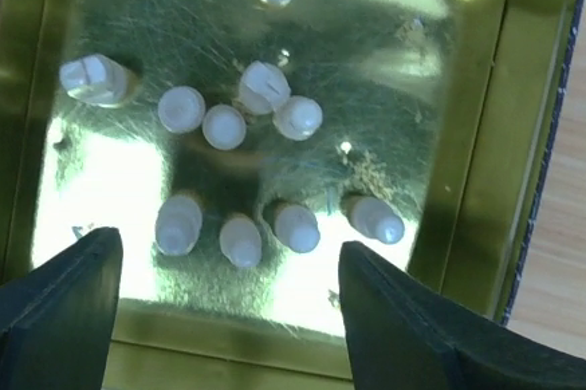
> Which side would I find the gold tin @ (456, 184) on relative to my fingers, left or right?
Right.
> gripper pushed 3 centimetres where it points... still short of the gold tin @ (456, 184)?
Yes.
